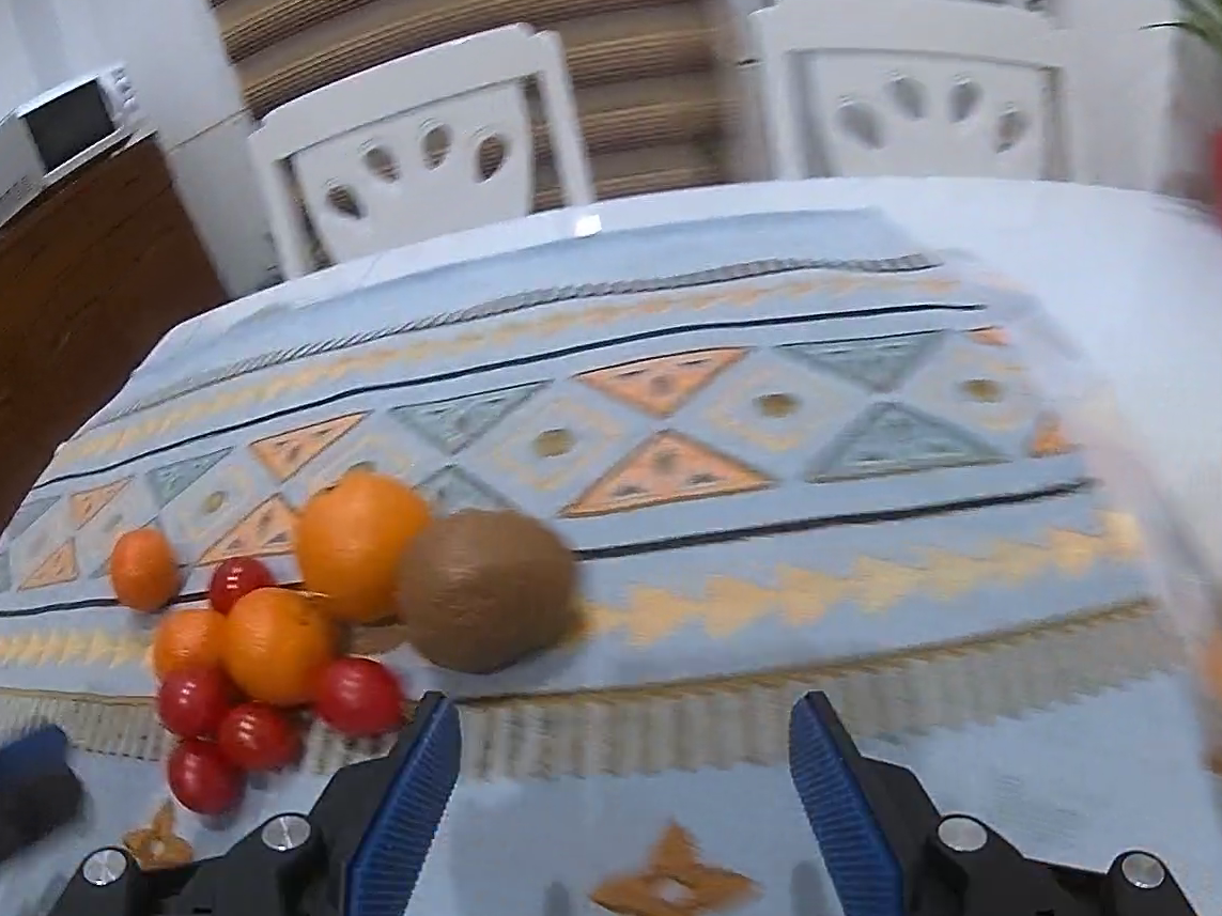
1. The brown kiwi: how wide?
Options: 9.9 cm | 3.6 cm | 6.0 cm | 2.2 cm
6.0 cm
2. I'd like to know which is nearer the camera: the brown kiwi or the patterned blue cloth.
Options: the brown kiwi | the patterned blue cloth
the brown kiwi
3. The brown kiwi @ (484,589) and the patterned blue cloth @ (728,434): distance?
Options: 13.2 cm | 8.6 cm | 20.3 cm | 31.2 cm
13.2 cm
